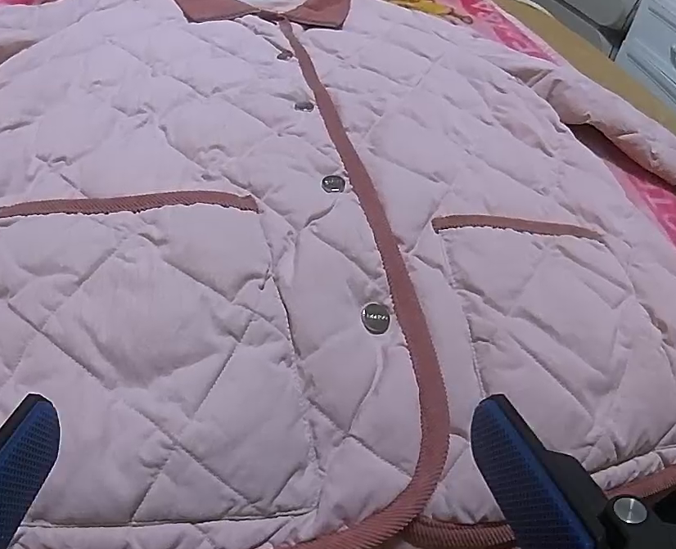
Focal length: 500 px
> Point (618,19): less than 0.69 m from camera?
No
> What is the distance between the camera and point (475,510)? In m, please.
0.205 m
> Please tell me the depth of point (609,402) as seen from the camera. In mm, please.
236 mm
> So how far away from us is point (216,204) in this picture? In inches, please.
10.1 in
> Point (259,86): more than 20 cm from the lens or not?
Yes
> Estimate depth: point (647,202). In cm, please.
45.5 cm
